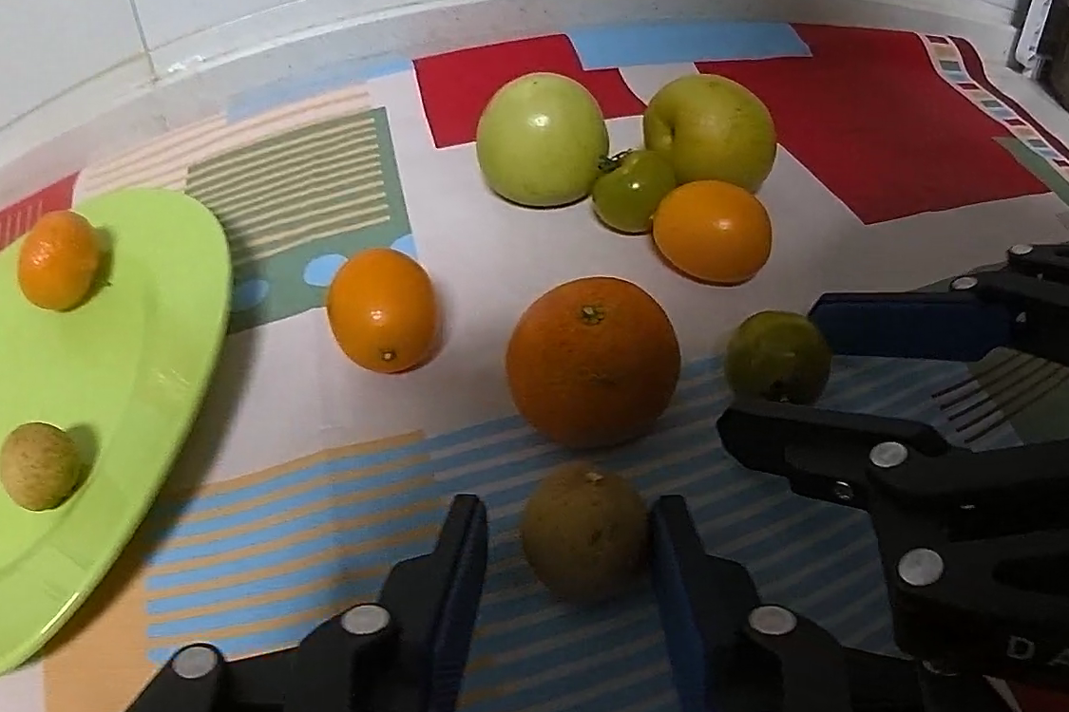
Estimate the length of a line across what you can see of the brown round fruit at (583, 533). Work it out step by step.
Real size ~ 2.8 cm
Opposite edges: (565, 602), (601, 469)
Apparent size = sqrt((601 - 565)**2 + (602 - 469)**2) = 138 px
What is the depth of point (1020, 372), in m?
0.161
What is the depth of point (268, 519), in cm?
13.0
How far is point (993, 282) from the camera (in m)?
0.120
